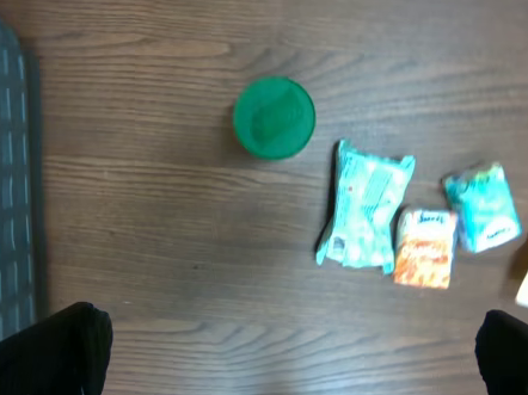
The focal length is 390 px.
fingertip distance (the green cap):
227 millimeters.
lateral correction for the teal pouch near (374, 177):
Right.
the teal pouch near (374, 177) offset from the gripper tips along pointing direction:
258 millimeters.
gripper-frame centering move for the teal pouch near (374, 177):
79 millimeters to the right; 76 millimeters down.
